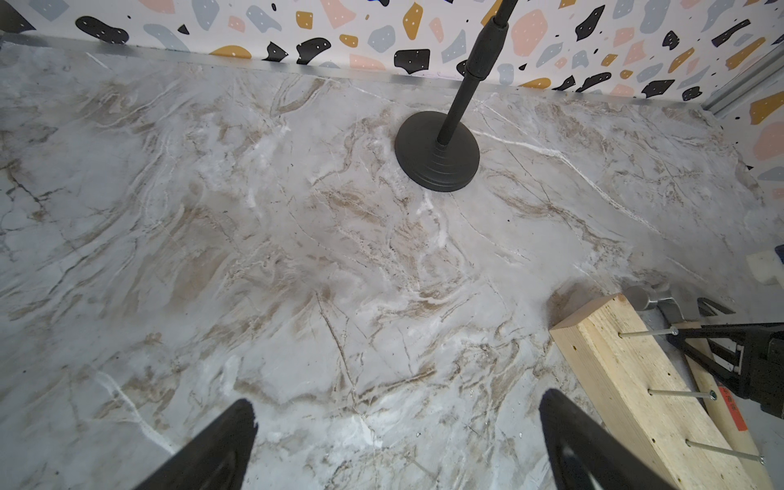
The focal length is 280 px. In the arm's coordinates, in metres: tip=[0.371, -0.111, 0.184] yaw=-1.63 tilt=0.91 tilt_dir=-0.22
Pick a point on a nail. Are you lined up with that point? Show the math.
Nail: pixel (692, 444)
Going straight down, the gripper lands at: (349, 397)
Gap right in the picture ≈ 0.311 m
Gap up in the picture ≈ -0.039 m
Picture right, in the arm's axes = (cos(yaw), sin(yaw)) = (cos(-1.63), sin(-1.63)) = (-0.059, -0.998)
Picture up, in the arm's axes = (-sin(yaw), cos(yaw)) = (0.998, -0.059)
Move = gap right × picture right + gap up × picture up = 0.311 × (-0.059, -0.998) + (-0.039) × (0.998, -0.059) = (-0.057, -0.308) m
Goal = tip + move = (0.371, -0.111) + (-0.057, -0.308) = (0.314, -0.419) m
Distance to move = √((-0.057)² + (-0.308)²) = 0.313 m
Lined up (within 0.02 m)? 0.313 ≥ 0.02, so no
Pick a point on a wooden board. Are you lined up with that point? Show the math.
Wooden board: pixel (619, 366)
Going straight down, the gripper lands at: (349, 397)
Gap right in the picture ≈ 0.254 m
Gap up in the picture ≈ 0.023 m
Picture right, in the arm's axes = (cos(yaw), sin(yaw)) = (cos(-1.63), sin(-1.63)) = (-0.059, -0.998)
Picture up, in the arm's axes = (-sin(yaw), cos(yaw)) = (0.998, -0.059)
Move = gap right × picture right + gap up × picture up = 0.254 × (-0.059, -0.998) + 0.023 × (0.998, -0.059) = (0.008, -0.255) m
Goal = tip + move = (0.371, -0.111) + (0.008, -0.255) = (0.379, -0.366) m
Distance to move = √(0.008² + (-0.255)²) = 0.255 m
Lined up (within 0.02 m)? 0.255 ≥ 0.02, so no
